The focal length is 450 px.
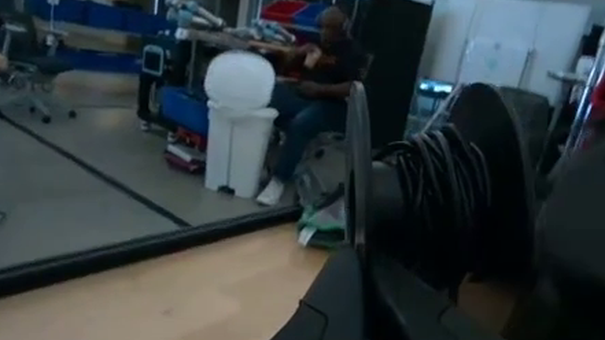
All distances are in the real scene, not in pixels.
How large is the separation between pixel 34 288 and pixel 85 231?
2.046m

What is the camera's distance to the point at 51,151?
11.150 ft

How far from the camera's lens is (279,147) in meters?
3.152

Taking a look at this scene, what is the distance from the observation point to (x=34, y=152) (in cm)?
328.6

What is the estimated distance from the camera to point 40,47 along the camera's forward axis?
4.175m

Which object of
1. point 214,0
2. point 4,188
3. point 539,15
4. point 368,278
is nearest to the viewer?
point 368,278

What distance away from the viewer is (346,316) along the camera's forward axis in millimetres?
69

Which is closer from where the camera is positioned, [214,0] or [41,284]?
[41,284]

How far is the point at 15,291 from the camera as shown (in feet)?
1.247

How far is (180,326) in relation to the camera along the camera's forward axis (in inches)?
14.67

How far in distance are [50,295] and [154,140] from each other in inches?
153.77

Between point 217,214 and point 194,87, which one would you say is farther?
point 194,87

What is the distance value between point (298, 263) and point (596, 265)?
0.390 meters

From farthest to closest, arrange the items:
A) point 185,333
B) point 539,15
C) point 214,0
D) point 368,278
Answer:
point 214,0 > point 539,15 > point 185,333 > point 368,278

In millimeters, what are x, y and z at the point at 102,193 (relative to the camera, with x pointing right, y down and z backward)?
(-1210, 149, -2761)

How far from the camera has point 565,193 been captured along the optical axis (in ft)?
0.549

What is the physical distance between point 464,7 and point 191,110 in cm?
261.3

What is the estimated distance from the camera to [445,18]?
4.145 meters

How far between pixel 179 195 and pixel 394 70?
1.978 metres

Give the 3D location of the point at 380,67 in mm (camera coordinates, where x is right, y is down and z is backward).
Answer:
(644, -834, -3654)

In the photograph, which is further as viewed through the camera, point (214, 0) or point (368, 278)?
point (214, 0)

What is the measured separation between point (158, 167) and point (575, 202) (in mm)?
3442

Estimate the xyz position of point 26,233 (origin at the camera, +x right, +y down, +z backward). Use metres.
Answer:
(-1.281, 0.300, -2.124)
